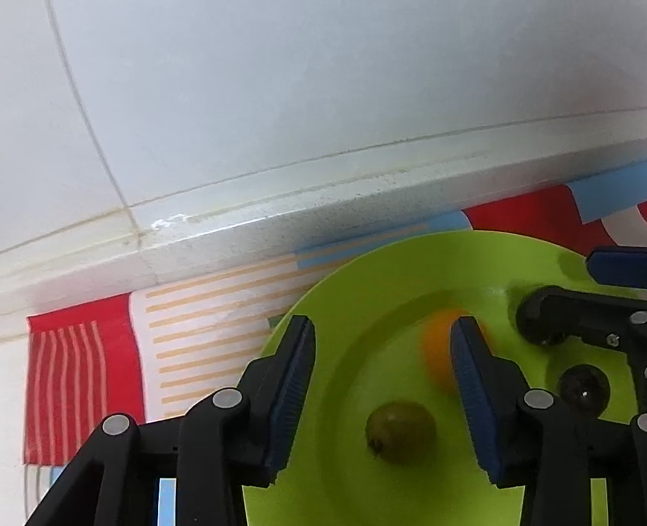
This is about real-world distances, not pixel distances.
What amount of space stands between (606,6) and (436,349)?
22.8 cm

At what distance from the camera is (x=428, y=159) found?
0.21 meters

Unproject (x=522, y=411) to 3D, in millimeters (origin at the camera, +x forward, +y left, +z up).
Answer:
(67, -39, -31)

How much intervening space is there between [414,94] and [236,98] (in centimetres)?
8.9

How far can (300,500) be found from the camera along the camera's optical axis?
0.14m

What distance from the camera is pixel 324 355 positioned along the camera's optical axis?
0.574 feet

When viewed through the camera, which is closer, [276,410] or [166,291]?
[276,410]

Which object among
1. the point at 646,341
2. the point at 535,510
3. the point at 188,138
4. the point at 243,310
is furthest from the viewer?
the point at 243,310

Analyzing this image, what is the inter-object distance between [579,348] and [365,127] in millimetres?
160

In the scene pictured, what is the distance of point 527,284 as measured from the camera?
0.18m

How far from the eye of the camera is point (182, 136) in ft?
0.56

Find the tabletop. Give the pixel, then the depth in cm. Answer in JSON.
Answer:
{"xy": [219, 304], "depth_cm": 20.5}

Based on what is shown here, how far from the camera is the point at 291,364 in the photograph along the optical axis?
0.319ft

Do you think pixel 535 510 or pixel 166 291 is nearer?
pixel 535 510

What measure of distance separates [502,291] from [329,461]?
121 mm

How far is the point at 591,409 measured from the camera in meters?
0.13

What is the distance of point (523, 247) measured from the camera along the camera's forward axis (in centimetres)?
19.5

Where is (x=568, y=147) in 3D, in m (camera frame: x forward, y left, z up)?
(0.215, -0.163, 0.076)

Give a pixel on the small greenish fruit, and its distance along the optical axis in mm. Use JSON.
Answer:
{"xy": [401, 431], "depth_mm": 137}
